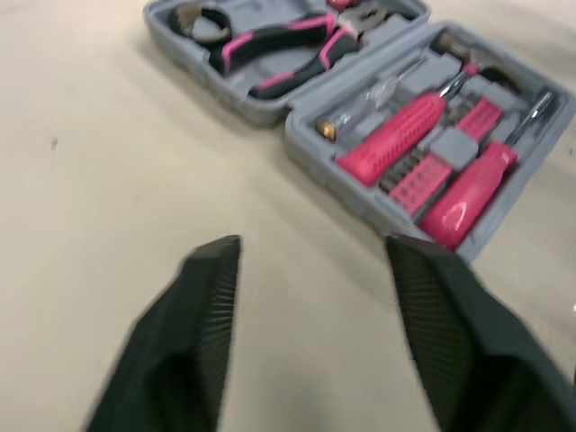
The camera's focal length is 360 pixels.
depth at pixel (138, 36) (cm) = 24.0
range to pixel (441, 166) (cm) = 19.6
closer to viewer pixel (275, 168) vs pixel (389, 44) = pixel (275, 168)
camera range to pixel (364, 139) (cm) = 20.6
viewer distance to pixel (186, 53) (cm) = 21.4
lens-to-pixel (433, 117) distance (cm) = 21.8
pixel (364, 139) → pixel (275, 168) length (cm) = 5.5
